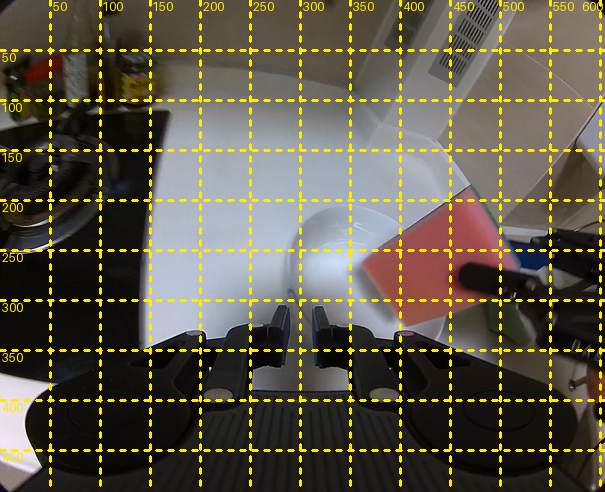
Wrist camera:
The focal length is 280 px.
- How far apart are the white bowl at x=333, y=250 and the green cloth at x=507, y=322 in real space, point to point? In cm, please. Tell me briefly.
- ~30.3 centimetres
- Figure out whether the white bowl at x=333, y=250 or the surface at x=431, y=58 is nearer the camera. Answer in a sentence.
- It's the white bowl at x=333, y=250.
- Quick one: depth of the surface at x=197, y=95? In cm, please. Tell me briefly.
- About 45.8 centimetres.
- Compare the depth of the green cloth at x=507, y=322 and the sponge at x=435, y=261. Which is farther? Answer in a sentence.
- It's the green cloth.
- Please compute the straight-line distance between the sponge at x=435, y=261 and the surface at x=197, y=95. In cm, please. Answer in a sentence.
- I get 50.2 centimetres.
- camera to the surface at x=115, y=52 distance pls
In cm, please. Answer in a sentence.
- It's 28.9 centimetres away.
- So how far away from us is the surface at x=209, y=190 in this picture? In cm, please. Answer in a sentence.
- That's 33.4 centimetres.
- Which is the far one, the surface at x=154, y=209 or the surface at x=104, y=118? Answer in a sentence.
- It's the surface at x=104, y=118.
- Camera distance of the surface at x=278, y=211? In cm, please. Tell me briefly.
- About 34.9 centimetres.
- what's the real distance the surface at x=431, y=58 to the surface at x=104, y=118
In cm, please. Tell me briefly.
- Roughly 56.2 centimetres.
